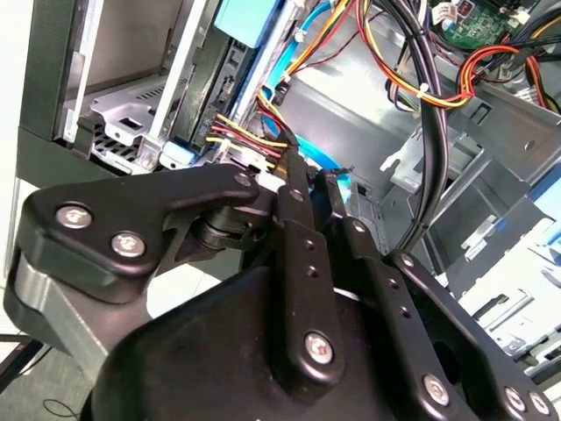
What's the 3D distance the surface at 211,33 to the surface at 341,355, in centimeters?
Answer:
16.2 centimeters
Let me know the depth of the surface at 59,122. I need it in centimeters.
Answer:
18.8 centimeters
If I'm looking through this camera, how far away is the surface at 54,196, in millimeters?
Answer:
72 millimeters
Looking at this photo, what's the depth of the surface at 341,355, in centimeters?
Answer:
6.5 centimeters
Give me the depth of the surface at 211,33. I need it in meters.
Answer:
0.171 meters
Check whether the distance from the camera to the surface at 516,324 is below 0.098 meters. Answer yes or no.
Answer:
no
